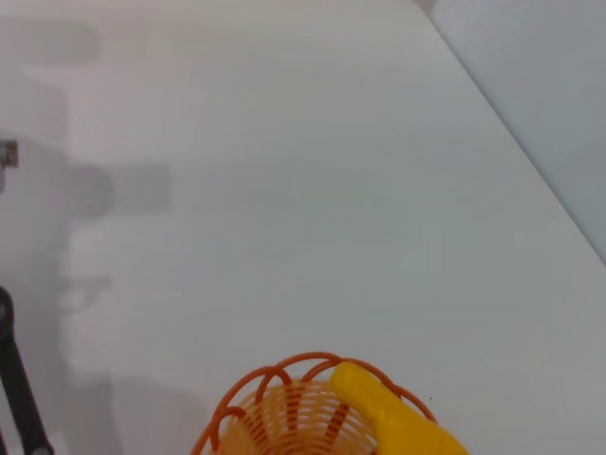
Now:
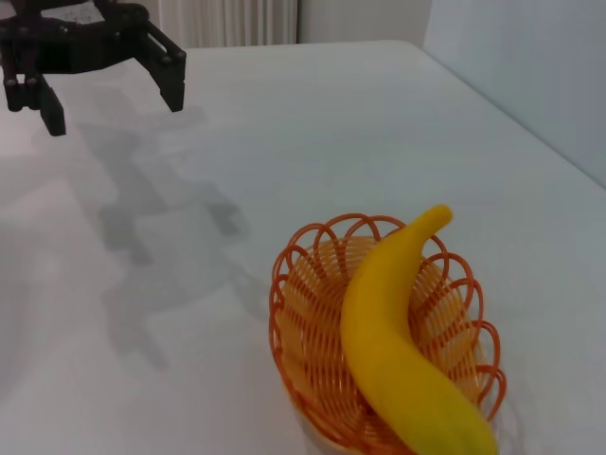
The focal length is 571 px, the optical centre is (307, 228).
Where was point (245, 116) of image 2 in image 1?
[192, 88]
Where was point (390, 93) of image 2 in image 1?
[385, 82]
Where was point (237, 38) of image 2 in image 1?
out of view
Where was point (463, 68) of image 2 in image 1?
[478, 61]
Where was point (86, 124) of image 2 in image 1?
out of view
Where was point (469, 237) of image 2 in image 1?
[460, 356]
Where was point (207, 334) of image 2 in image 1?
out of view
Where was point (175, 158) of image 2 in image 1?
[79, 153]
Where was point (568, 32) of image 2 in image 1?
out of view
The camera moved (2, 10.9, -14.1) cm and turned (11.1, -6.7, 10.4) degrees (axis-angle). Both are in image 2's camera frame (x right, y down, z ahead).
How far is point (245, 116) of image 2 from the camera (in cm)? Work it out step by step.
In image 1: (192, 88)
Lens distortion: small
Without the rotation = (192, 88) rotated by (-11.1, 6.7, -10.4) degrees = (250, 218)
Shift in y = 218 - 116 = 102 px
Pixels from centre = 218 - 228 = -10 px
Depth = (focal length * move down - pixels from centre * move ahead) / shift = (571 * 10.9 - (-10) * (-14.1)) / 102 = (6223.9 - 141) / 102 = 6082.9 / 102 = 59.6 cm
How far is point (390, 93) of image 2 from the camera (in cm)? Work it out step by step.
In image 1: (385, 82)
Lens distortion: small
Without the rotation = (385, 82) rotated by (-11.1, 6.7, -10.4) degrees = (433, 176)
Shift in y = 176 - 93 = 83 px
Pixels from centre = 176 - 228 = -52 px
Depth = (focal length * move down - pixels from centre * move ahead) / shift = (571 * 10.9 - (-52) * (-14.1)) / 83 = (6223.9 - 733.2) / 83 = 5490.7 / 83 = 66.2 cm
